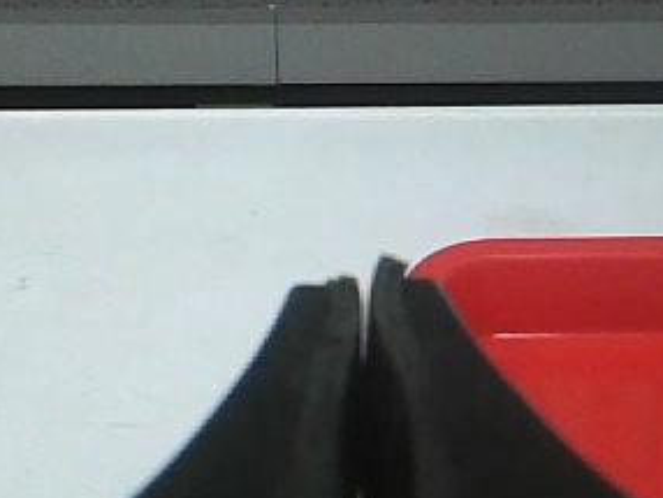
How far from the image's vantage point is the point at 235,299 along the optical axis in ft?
1.55

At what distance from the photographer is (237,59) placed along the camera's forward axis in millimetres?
627

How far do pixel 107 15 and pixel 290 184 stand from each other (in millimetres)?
148

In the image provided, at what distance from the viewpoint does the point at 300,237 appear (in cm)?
51.3

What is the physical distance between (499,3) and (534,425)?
530mm

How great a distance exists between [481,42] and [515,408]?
1.795ft

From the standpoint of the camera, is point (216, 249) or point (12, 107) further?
point (12, 107)

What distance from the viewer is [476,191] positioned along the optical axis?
0.55m

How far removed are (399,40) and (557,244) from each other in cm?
21.5

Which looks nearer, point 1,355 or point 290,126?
point 1,355

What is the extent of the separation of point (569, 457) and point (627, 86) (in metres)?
0.58

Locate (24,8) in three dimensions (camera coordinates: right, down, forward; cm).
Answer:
(-16.5, -12.9, 60.6)

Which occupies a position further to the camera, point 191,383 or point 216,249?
point 216,249

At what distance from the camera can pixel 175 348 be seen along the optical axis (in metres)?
0.45

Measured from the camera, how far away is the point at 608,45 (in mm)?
615

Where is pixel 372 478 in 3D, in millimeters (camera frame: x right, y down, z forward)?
(4, 20, 106)

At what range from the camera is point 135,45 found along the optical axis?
0.62m

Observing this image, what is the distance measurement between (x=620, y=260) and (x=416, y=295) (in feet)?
1.10

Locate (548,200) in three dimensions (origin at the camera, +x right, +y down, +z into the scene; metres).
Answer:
(0.102, -0.023, 0.535)

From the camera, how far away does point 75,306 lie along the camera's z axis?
18.55 inches

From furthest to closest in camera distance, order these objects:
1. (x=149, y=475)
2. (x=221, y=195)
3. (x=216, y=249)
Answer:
(x=221, y=195), (x=216, y=249), (x=149, y=475)

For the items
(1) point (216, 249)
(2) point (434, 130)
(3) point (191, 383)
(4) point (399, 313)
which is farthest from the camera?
(2) point (434, 130)

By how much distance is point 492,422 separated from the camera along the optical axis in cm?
8.7
